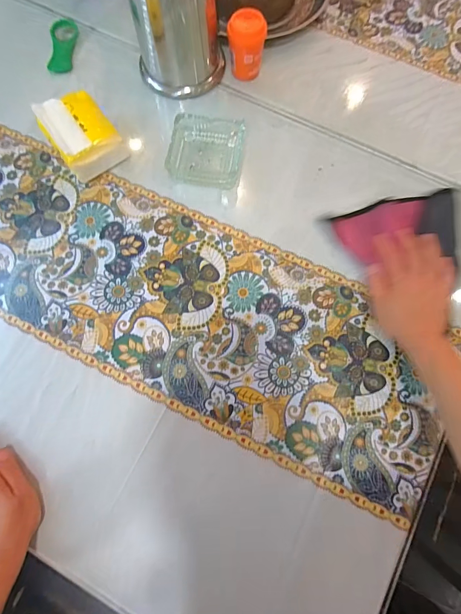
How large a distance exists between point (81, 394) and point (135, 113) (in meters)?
0.449

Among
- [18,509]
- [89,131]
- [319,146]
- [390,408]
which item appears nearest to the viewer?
[18,509]

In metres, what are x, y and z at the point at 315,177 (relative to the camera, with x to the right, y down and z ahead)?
(0.130, -0.199, 0.513)

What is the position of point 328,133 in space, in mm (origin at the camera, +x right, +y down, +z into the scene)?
(159, -280, 539)

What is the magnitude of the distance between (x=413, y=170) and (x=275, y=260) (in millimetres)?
267

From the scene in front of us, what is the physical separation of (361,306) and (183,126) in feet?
1.235

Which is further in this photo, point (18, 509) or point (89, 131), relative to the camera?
point (89, 131)

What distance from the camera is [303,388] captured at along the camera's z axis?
1.415 feet

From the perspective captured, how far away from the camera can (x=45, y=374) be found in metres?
0.436

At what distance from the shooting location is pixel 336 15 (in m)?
0.607

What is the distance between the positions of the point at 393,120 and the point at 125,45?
0.482 m

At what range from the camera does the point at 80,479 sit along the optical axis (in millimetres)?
402

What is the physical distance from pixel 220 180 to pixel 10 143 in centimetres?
33.8

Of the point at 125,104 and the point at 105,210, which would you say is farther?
the point at 125,104

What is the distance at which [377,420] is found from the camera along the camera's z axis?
42.1 cm

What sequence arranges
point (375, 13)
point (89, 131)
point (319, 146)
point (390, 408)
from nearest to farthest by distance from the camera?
point (390, 408) < point (89, 131) < point (319, 146) < point (375, 13)

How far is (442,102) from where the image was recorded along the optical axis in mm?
559

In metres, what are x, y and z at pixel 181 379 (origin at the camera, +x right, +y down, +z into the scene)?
(-0.063, 0.094, 0.434)

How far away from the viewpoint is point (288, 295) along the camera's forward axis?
0.462 metres

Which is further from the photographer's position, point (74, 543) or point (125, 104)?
point (125, 104)

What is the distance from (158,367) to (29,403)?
0.555 feet

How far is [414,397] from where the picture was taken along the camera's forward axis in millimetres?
427

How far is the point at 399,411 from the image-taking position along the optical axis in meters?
0.423
